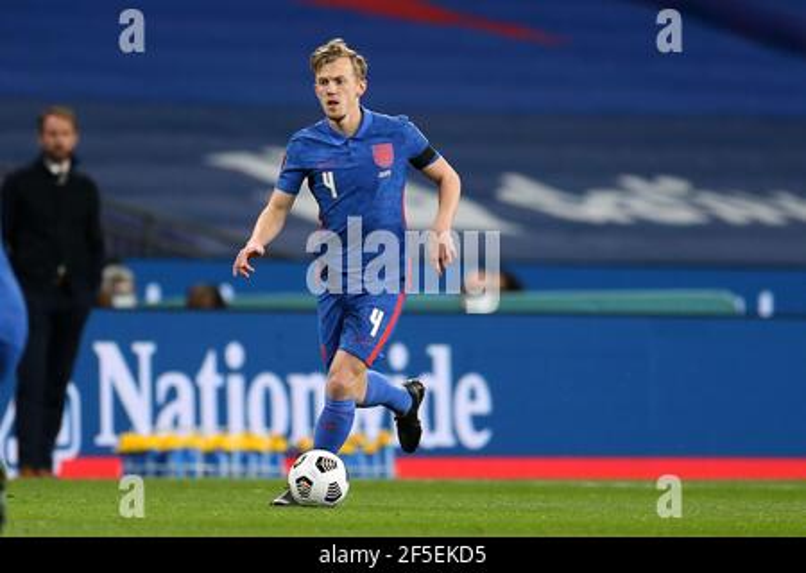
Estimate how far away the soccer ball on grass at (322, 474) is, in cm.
999.2
